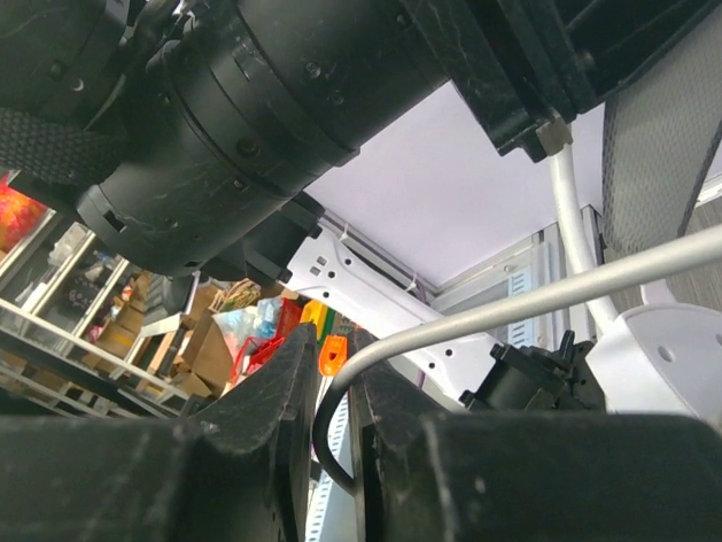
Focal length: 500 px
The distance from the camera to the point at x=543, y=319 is 62.2 cm.
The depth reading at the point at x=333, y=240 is 40.8 cm.
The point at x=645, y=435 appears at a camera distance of 3.5 cm.
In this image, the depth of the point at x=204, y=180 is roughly 14.0 cm.
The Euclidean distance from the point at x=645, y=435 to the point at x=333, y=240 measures 37.8 cm.
